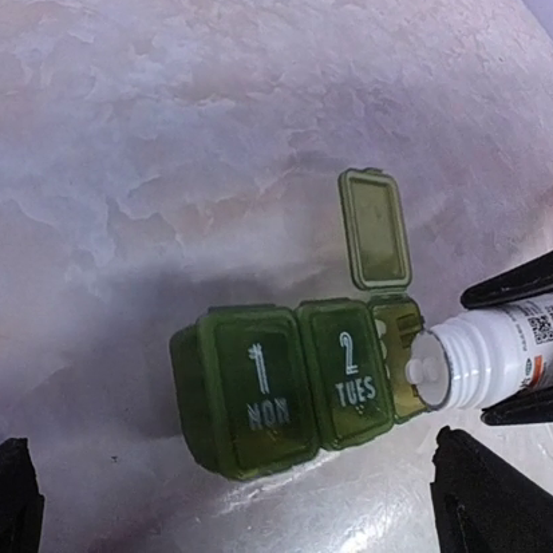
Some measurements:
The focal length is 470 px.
| end effector advance needed to reach the white plastic pill bottle at 496,359 (centimetres) | 2.8 |
| planar end effector move to the white plastic pill bottle at 496,359 (centimetres) | right by 7.6; up by 0.2 |
